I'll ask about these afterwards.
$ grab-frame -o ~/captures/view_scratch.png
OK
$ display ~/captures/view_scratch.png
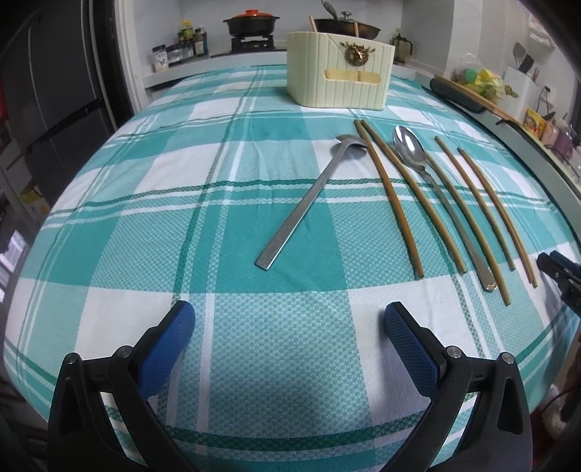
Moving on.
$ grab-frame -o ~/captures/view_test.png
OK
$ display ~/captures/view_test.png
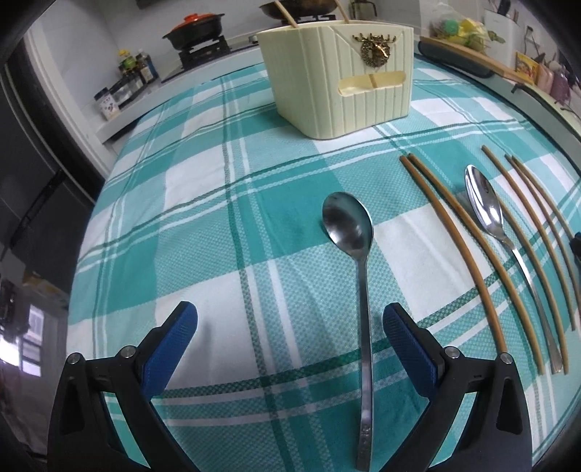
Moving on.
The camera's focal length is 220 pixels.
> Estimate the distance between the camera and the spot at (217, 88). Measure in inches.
Approximately 16.7 inches.
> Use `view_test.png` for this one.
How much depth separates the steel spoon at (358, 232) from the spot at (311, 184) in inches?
Approximately 1.6 inches.
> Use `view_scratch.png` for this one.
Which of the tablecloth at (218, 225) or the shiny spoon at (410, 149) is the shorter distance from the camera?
The tablecloth.
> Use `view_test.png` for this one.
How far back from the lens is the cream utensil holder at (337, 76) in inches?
Approximately 6.3 inches.
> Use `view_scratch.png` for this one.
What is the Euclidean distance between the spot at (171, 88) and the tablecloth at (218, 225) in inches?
Approximately 25.2 inches.
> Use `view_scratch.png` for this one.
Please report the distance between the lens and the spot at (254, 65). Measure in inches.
Approximately 22.6 inches.
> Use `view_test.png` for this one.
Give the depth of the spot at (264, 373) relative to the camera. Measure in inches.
Approximately 4.5 inches.
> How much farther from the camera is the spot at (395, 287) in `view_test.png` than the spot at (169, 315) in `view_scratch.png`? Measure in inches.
1.6 inches.
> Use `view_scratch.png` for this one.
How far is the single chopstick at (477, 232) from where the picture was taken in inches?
Approximately 5.5 inches.
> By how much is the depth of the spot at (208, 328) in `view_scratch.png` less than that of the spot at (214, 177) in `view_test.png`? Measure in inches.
4.6 inches.
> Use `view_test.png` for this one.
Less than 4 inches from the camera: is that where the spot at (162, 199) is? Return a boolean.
False
